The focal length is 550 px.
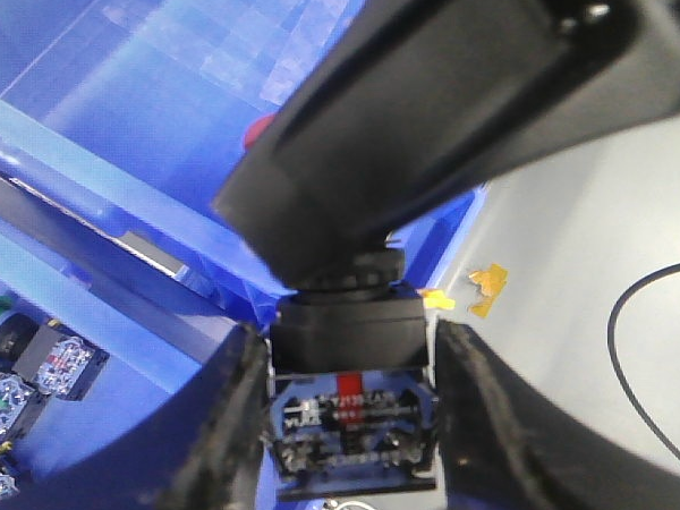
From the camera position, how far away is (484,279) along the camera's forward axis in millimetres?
1254

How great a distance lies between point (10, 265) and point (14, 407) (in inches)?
5.90

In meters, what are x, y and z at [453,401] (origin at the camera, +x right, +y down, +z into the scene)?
(0.021, 0.027, 0.103)

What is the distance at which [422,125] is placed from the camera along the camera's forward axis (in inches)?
3.63

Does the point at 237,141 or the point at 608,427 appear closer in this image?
the point at 237,141

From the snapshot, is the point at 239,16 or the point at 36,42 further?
the point at 239,16

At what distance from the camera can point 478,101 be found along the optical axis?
93mm

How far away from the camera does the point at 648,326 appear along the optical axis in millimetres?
1208

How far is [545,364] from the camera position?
3.888 feet

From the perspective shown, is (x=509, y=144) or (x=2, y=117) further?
(x=2, y=117)

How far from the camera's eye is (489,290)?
4.081 ft

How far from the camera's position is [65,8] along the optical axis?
438 mm

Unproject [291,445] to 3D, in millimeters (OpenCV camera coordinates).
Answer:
(-10, 39, 115)

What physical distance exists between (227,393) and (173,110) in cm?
39.8

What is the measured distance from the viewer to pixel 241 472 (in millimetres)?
98

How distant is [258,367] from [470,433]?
0.041 m

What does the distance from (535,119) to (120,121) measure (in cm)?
40.9

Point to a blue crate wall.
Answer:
(155, 274)
